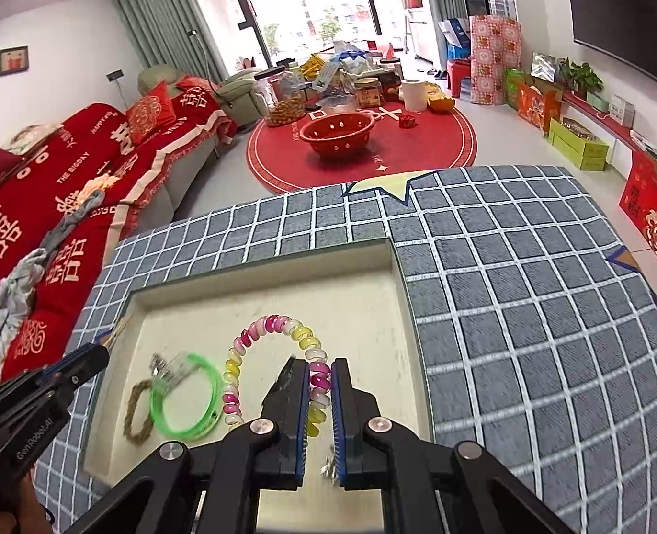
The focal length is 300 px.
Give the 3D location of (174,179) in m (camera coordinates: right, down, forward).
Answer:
(-0.794, -0.476, 1.347)

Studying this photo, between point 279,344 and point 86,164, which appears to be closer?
point 279,344

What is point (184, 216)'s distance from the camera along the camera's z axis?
1.584 m

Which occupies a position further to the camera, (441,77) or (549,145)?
(441,77)

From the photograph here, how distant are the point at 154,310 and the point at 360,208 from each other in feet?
0.881

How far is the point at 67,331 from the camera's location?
2.005 feet

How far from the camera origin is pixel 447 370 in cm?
18.9

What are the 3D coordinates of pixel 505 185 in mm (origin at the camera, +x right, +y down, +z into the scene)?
(219, -105, 309)

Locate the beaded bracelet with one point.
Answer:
(273, 332)

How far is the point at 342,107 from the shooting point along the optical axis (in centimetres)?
89.2

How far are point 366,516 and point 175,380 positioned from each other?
19.4 centimetres

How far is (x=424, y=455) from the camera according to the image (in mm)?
59

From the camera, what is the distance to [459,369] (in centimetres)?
18.7

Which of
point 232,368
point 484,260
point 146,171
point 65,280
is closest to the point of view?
point 232,368

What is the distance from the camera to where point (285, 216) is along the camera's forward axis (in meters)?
0.360

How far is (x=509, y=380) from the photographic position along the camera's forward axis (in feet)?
0.558

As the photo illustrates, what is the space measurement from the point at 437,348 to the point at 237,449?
6.97 inches

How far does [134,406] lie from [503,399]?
31.8 centimetres
